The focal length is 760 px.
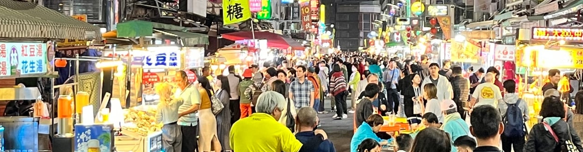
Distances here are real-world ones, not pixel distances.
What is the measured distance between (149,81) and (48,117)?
10.5ft

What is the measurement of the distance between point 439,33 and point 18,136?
28.6m

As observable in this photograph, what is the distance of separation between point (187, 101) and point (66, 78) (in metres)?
2.77

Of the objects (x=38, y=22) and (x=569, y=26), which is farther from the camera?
(x=569, y=26)

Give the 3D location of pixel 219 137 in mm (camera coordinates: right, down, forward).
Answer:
(-1325, 1133, 14200)

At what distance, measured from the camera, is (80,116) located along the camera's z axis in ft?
32.3

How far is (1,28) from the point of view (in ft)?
17.5

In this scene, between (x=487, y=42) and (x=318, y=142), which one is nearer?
(x=318, y=142)

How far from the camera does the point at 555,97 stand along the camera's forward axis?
26.2 ft

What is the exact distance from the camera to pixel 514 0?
95.8 feet

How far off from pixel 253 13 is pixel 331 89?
984cm

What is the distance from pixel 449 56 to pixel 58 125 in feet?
64.5

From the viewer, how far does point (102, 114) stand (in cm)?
1021

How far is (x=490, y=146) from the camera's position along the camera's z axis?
5.18 m

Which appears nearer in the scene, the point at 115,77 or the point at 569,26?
the point at 115,77

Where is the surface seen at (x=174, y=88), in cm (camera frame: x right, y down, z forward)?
(-200, 21, 1316)

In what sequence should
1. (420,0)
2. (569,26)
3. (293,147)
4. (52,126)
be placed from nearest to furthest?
1. (293,147)
2. (52,126)
3. (569,26)
4. (420,0)

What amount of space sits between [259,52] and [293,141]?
22596mm

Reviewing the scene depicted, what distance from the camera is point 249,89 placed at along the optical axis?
14.7 m

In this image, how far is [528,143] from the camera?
7766 mm

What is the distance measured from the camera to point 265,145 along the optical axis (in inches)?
273

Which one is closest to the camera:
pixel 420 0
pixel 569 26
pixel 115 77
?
pixel 115 77

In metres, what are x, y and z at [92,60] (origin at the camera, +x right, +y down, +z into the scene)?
(-3.11, -0.25, 12.06)
